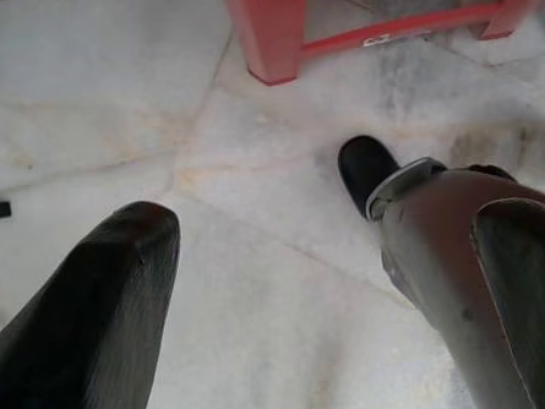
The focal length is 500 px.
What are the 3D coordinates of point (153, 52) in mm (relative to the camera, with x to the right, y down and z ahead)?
(-152, -196, 634)

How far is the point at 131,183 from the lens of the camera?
664 mm

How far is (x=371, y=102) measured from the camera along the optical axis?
2.024 feet

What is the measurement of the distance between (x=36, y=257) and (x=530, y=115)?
680mm

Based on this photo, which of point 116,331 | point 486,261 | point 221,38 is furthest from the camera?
point 221,38

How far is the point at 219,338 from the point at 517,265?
2.052ft

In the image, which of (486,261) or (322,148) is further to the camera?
(322,148)

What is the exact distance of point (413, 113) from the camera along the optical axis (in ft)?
2.016

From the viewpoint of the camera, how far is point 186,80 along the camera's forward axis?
636 mm

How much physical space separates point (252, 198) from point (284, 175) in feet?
0.170

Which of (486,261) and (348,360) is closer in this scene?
(486,261)

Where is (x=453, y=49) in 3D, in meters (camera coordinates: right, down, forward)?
(0.226, -0.193, 0.597)

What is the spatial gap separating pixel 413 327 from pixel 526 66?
361 mm

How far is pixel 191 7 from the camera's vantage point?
24.41 inches

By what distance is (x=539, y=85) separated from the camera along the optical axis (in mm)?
593

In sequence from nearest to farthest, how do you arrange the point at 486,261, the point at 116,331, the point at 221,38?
1. the point at 116,331
2. the point at 486,261
3. the point at 221,38

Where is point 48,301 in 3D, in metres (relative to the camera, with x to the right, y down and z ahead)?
(-0.028, 0.012, 0.064)

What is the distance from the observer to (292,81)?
0.622 m

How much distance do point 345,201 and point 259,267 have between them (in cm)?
14.4

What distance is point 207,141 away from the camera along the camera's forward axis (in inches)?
25.37

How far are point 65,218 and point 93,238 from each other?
65.4cm

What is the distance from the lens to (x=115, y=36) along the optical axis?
25.08 inches
